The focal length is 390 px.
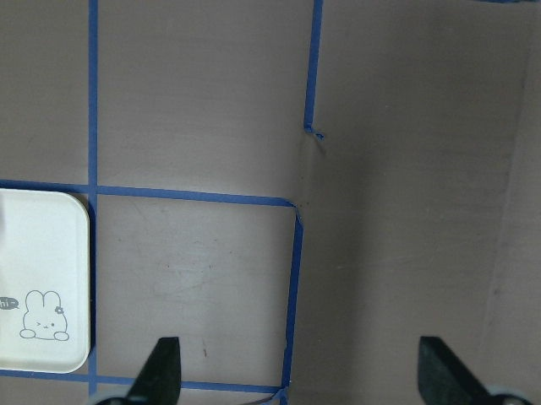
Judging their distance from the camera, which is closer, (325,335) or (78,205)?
(78,205)

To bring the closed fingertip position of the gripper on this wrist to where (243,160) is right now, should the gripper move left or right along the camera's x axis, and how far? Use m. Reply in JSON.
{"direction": "left", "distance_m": 0.045}

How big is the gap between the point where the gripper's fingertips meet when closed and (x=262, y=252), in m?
0.306

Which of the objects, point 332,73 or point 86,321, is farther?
point 86,321

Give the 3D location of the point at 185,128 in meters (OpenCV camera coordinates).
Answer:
(-0.098, -0.085, 0.441)

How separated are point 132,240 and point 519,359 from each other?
0.500m

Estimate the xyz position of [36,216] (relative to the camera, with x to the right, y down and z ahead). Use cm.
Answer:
(-27.3, 1.4, 45.4)

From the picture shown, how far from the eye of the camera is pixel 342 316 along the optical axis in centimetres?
47.9

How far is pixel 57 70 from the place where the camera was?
43.0 centimetres

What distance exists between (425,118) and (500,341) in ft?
0.961

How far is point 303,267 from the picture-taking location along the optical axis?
1.536ft

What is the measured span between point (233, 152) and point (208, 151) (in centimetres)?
2.9

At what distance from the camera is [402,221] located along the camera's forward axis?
46.0cm

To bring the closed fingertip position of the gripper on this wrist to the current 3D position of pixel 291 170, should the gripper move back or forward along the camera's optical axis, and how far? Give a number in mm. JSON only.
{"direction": "forward", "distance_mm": 289}

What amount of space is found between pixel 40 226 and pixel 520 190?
56.1cm

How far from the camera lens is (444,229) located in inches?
18.20

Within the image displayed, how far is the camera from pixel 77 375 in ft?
1.601

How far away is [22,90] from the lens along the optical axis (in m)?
0.433

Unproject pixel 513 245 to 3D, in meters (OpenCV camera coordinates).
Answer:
(0.287, 0.049, 0.467)

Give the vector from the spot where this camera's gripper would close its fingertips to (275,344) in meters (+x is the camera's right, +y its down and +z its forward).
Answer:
(-0.008, 0.116, 0.324)

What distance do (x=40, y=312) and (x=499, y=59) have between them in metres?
0.607

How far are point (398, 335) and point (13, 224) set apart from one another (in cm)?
47.9

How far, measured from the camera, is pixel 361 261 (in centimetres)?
46.8

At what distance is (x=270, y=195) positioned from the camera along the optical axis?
454mm

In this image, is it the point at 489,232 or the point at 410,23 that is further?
the point at 489,232
